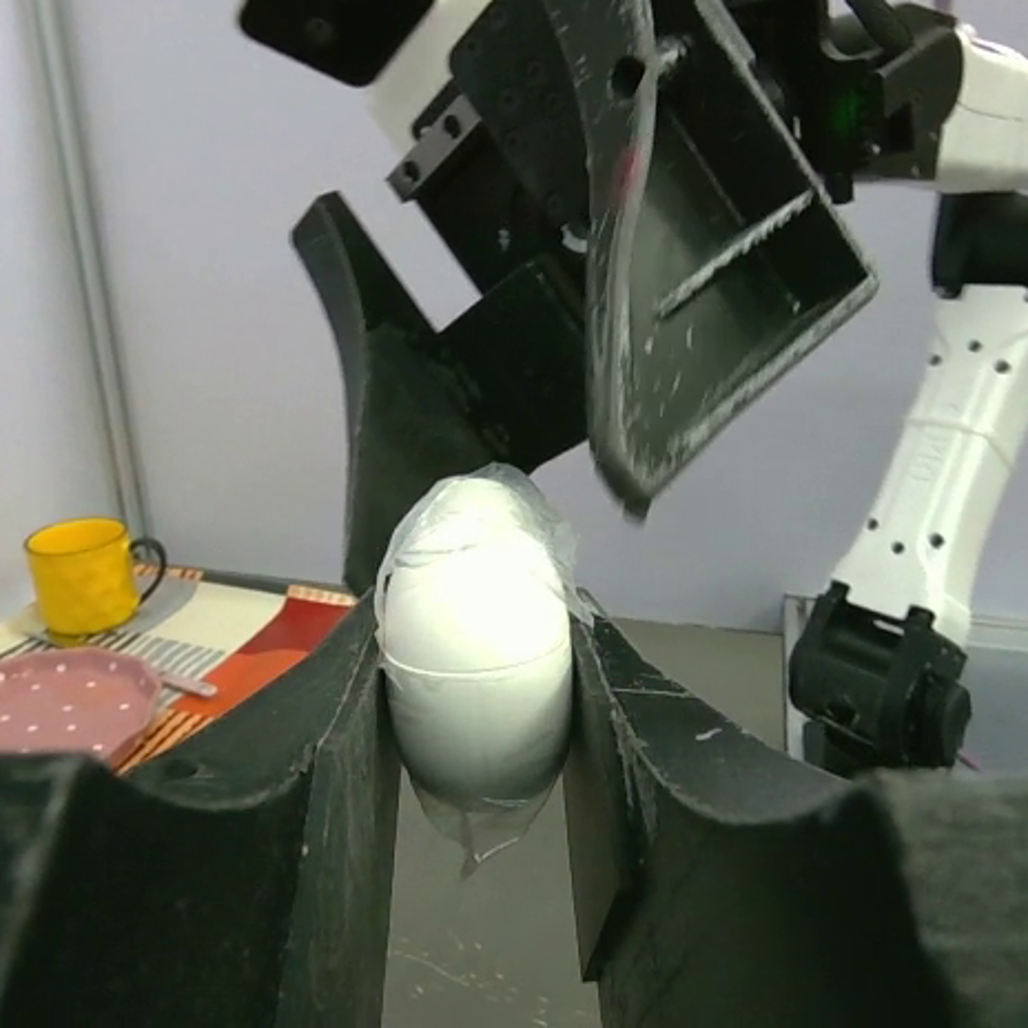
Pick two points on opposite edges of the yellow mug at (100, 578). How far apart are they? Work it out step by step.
True span ≈ 10.8 cm
Endpoints: (89, 518), (110, 627)
Apparent span = √((110 - 89)² + (627 - 518)²) = 111 px
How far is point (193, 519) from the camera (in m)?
0.998
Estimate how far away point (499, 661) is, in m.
0.103
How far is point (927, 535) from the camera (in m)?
0.461
